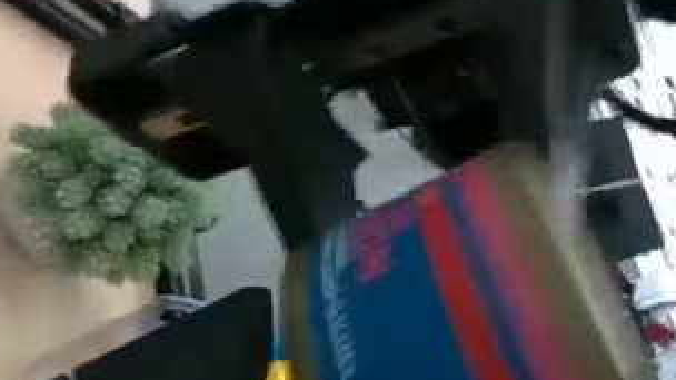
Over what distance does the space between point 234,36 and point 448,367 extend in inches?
4.32

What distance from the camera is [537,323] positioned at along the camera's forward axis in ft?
0.310

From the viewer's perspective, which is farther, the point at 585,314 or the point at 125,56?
the point at 125,56

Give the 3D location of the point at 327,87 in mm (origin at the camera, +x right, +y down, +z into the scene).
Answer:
(-2, -29, 206)

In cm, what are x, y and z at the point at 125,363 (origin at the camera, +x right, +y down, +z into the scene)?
(-2.3, 1.9, 8.3)

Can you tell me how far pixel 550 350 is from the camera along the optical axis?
0.093m

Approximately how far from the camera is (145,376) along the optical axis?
3.09 inches

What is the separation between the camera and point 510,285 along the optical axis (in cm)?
9.7

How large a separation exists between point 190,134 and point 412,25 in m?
0.080

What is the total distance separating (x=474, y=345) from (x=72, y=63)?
151 mm

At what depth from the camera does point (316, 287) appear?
0.113m

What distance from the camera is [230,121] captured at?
0.575ft

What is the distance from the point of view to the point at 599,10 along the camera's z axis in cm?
16.1

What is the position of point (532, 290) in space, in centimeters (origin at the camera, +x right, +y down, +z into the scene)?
(2.7, 1.4, 9.6)

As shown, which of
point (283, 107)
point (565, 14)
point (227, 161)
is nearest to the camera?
point (565, 14)

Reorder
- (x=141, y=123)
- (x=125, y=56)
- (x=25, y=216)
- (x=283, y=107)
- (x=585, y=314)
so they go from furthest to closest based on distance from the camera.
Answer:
(x=25, y=216), (x=141, y=123), (x=125, y=56), (x=283, y=107), (x=585, y=314)

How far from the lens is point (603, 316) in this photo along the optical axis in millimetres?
92

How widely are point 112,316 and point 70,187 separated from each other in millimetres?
178

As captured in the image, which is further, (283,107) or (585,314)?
(283,107)

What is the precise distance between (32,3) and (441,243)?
2.187 ft

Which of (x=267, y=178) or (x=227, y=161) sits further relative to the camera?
(x=227, y=161)

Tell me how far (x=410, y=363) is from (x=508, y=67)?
72mm

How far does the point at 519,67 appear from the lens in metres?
0.144
